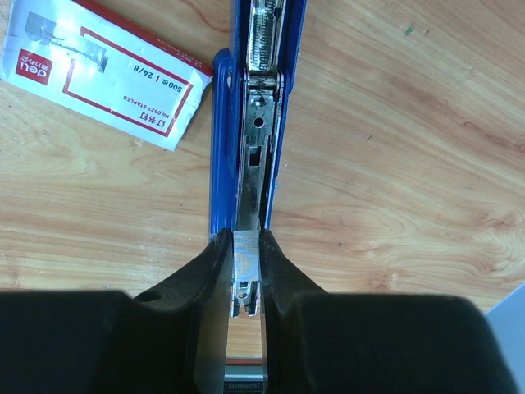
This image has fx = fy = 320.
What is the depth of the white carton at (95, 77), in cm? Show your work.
Physical size ≈ 4.0 cm
Endpoints: (81, 112), (121, 17)
Apparent size = √((121 − 81)² + (112 − 17)²) = 103 px
Distance from the camera = focal length × physical size ÷ apparent size = 320 × 4.0 ÷ 103 = 12.4 cm
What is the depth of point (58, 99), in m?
0.123
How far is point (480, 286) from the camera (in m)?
0.299
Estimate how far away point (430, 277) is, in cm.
27.3
